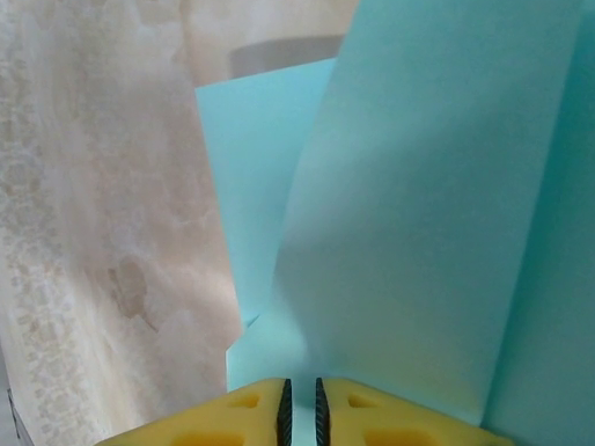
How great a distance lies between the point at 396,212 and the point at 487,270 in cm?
1.6

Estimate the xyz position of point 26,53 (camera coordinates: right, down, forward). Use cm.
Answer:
(-13.9, -8.6, 23.3)

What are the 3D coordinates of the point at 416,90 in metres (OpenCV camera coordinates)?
(0.017, -0.019, 0.065)

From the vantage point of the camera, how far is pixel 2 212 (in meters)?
0.389

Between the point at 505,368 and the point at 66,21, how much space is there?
19.4cm

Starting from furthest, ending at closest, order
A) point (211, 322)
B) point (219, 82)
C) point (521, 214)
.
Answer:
point (211, 322) → point (219, 82) → point (521, 214)

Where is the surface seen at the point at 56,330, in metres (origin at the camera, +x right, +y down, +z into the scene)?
(-0.165, 0.074, 0.310)

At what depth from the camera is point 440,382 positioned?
73 millimetres

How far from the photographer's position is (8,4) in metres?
0.243

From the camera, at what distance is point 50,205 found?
25.4 cm

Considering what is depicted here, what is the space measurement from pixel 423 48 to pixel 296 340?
5.9cm

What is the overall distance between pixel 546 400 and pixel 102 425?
0.264 meters

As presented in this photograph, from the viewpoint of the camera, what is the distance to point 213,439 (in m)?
0.070

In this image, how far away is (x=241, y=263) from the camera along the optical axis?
111 millimetres

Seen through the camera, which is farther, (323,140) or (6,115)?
(6,115)

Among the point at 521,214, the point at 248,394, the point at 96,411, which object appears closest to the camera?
the point at 521,214

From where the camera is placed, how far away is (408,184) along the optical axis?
6.8cm

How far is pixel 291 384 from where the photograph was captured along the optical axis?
91 millimetres

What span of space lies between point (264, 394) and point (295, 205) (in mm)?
34

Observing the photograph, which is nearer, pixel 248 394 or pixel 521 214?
pixel 521 214

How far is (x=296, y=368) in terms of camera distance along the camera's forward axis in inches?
3.74

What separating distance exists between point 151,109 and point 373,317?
96 millimetres
